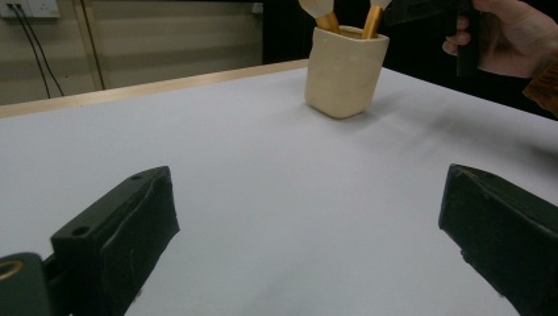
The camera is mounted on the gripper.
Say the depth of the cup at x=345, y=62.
355 millimeters
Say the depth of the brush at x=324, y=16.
362 millimeters
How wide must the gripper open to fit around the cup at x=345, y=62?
99 millimeters
